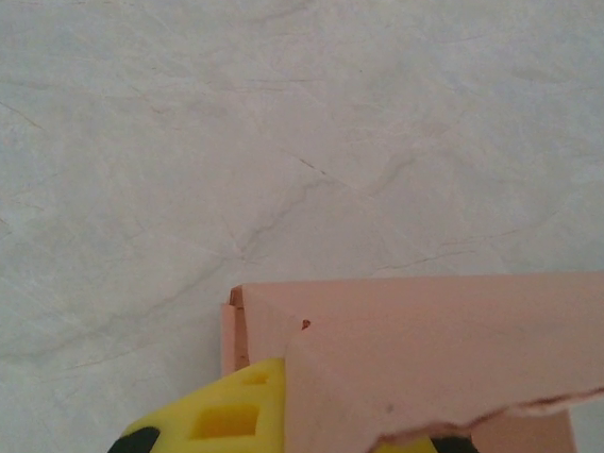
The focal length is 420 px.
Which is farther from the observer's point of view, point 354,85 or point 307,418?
point 354,85

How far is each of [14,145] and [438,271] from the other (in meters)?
0.244

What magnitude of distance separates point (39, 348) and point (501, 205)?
271mm

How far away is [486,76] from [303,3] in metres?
0.140

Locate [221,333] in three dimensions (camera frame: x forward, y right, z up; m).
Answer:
(0.205, -0.040, -0.053)

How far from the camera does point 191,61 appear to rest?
252 mm

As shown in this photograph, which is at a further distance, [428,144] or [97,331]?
[428,144]

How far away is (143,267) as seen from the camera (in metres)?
0.209

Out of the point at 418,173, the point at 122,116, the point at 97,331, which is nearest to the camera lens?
the point at 97,331

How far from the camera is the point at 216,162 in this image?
0.235 meters

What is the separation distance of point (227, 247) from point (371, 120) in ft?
0.406

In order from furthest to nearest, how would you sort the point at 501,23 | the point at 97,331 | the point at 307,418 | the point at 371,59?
the point at 501,23, the point at 371,59, the point at 97,331, the point at 307,418

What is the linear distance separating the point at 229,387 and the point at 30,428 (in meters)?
0.159

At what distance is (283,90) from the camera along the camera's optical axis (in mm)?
260

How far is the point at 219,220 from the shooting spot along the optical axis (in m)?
0.225

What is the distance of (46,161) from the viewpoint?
0.214m

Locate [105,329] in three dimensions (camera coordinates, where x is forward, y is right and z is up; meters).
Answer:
(0.197, -0.094, -0.049)

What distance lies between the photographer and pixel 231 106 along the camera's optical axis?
0.248m

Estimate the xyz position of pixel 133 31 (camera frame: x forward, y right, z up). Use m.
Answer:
(0.249, -0.103, 0.120)

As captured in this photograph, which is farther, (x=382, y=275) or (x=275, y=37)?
(x=275, y=37)

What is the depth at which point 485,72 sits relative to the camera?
0.990 ft

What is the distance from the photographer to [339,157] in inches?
9.99

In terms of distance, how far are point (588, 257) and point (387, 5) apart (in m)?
0.219
